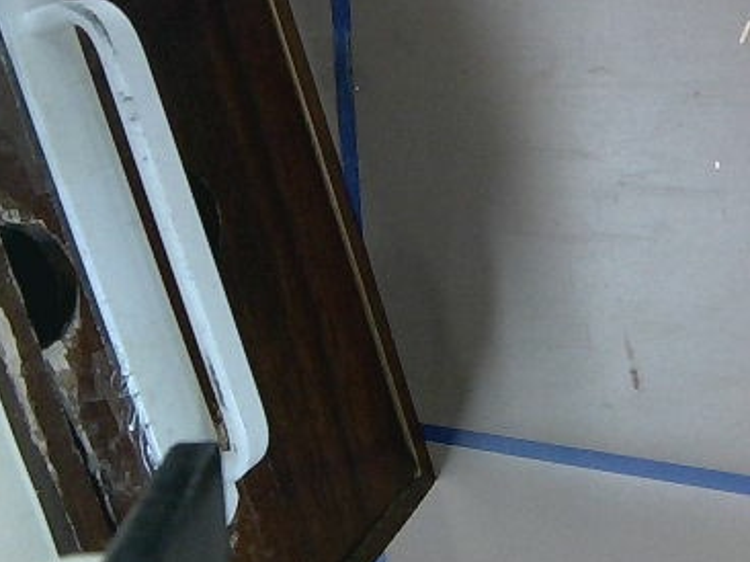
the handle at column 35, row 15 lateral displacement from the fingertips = 14cm to the left
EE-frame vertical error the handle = 7cm up
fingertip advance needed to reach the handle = 15cm
